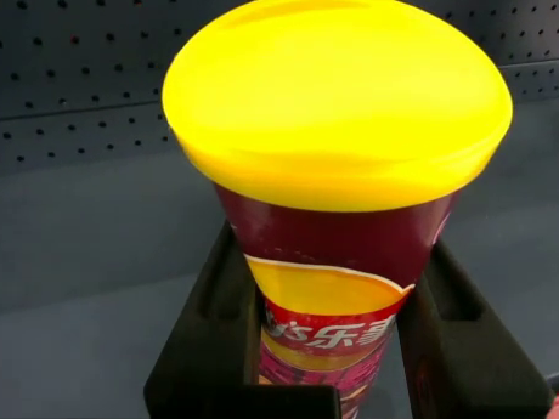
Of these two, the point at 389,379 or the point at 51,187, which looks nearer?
the point at 389,379

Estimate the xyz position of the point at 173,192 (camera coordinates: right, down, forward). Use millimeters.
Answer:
(-89, -13, 334)

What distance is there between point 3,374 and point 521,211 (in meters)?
0.392

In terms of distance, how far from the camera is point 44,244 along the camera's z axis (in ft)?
0.945

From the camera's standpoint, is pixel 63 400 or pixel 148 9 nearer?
pixel 63 400

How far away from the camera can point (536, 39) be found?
432 mm

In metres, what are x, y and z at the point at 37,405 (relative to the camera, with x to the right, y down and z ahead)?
(-0.128, 0.104, 0.209)

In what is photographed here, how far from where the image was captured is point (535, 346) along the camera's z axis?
0.240 metres

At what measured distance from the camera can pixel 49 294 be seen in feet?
0.846

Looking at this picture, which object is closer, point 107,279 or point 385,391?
point 385,391

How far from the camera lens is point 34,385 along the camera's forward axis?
0.216 meters

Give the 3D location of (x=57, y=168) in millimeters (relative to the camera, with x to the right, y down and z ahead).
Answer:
(-196, -36, 354)

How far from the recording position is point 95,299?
0.842 feet

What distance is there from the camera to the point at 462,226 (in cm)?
31.7

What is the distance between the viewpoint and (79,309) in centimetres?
25.1

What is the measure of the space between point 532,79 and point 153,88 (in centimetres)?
43.8

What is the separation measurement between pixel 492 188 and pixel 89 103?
1.191 ft

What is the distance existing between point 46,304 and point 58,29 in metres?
0.197

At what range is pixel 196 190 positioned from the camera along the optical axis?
0.337m

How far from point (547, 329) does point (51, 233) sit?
1.157 ft

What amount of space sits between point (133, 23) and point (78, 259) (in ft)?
0.593

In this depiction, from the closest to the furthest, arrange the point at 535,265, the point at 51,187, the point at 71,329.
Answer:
the point at 71,329 → the point at 535,265 → the point at 51,187

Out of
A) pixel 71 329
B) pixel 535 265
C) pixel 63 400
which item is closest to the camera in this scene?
pixel 63 400
